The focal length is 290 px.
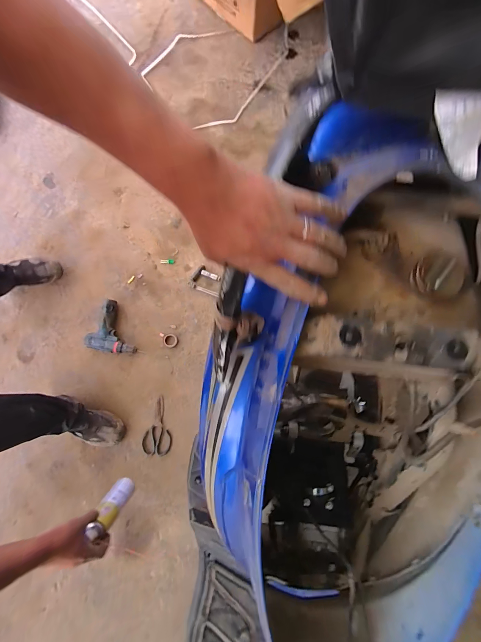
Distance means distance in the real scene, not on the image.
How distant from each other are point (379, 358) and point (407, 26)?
0.30 metres

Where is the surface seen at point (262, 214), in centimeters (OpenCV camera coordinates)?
(2.1, -10.2, 27.8)

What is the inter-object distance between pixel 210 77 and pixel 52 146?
2.480ft

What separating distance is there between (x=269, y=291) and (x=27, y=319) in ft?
3.59

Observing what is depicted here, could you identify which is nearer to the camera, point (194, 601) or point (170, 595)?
point (194, 601)

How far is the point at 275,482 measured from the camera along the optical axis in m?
0.68

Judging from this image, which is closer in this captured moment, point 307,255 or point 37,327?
point 307,255

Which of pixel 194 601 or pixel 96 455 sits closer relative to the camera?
pixel 194 601

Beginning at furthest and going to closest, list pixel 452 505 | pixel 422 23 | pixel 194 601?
pixel 194 601 > pixel 452 505 > pixel 422 23

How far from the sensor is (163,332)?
1094 millimetres

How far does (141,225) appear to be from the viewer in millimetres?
1171

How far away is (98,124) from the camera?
23.4cm

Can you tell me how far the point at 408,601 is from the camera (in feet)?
1.44

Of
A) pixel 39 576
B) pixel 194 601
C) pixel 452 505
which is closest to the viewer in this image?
pixel 452 505

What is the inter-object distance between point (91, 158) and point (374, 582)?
1594mm

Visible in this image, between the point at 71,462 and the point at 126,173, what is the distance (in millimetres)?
1134

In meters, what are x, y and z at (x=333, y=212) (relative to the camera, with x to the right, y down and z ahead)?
(0.096, -0.112, 0.297)

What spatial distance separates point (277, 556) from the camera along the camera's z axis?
695 mm

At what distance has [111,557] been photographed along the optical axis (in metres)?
1.02

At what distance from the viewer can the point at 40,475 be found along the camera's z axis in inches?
39.77

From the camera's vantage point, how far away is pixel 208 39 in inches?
53.28

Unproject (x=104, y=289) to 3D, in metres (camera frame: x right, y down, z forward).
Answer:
(-0.529, -0.121, 1.119)

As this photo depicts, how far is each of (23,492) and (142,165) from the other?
1229 mm
